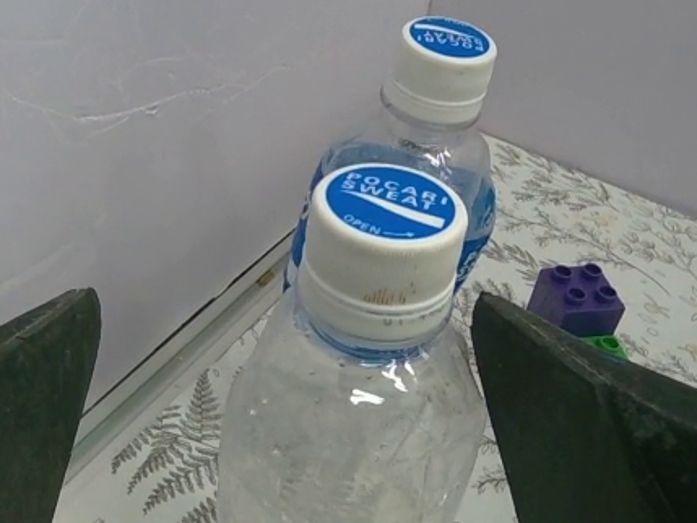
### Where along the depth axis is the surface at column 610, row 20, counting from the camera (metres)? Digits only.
0.486

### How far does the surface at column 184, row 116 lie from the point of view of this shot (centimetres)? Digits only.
30.8

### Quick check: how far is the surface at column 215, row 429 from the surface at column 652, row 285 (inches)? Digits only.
12.4

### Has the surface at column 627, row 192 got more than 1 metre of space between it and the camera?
No.

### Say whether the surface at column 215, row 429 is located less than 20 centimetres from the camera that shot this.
No.

